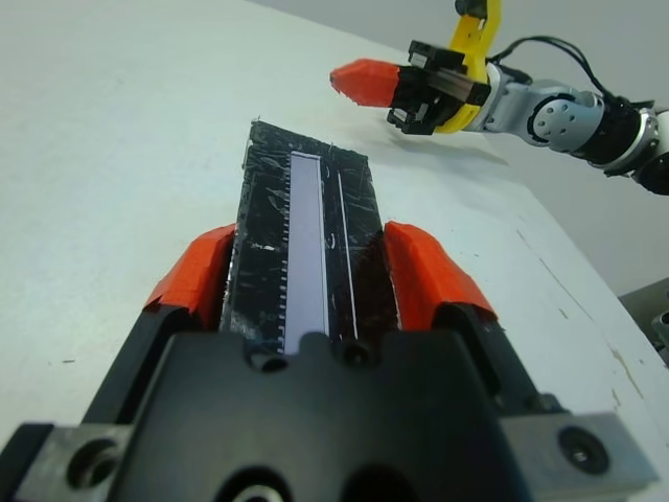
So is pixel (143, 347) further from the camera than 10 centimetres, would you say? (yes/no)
no

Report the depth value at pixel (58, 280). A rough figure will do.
11 centimetres

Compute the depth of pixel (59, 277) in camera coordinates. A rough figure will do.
11 centimetres

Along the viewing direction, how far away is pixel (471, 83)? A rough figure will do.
23 centimetres

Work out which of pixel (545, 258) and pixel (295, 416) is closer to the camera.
pixel (295, 416)

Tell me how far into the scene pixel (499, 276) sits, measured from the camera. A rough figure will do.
20 centimetres

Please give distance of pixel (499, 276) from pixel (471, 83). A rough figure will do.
15 centimetres

